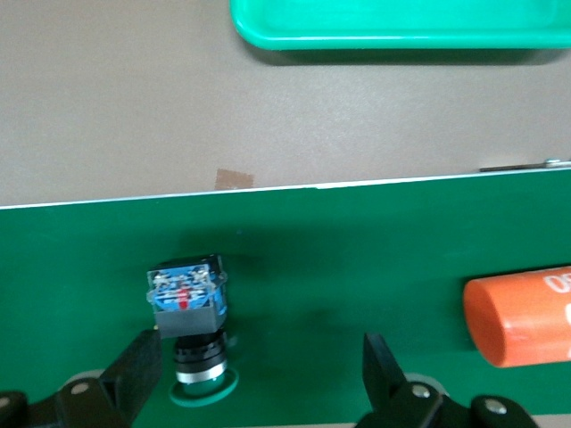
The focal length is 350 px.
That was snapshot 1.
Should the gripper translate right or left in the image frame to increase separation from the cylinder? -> left
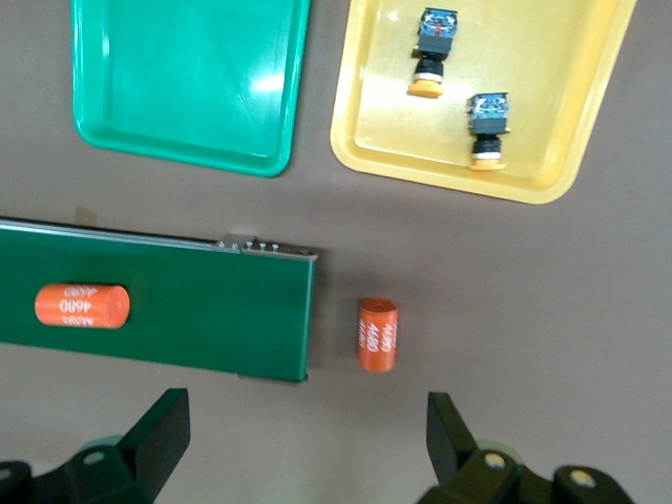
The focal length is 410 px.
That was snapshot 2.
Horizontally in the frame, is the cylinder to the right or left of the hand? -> left
